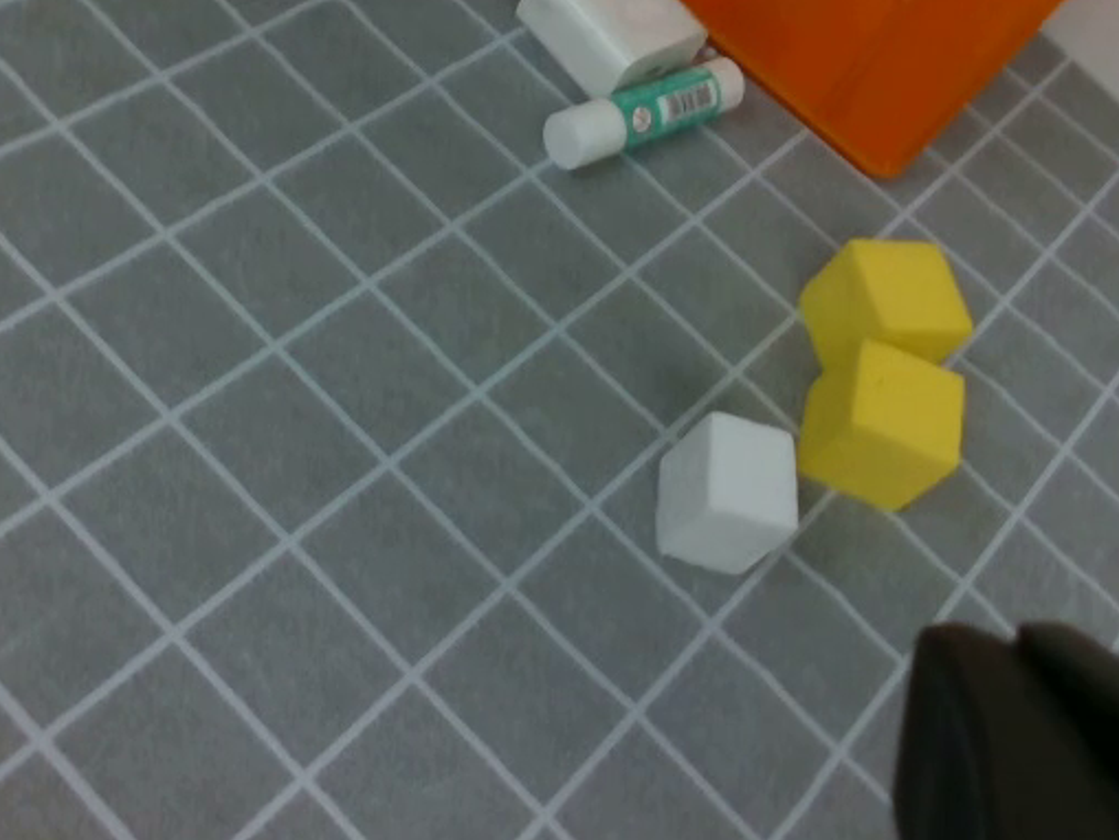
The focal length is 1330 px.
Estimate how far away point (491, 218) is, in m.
0.432
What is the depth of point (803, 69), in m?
0.496
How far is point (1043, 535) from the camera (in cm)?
43.7
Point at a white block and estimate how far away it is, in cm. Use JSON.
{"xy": [726, 511], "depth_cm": 35.8}
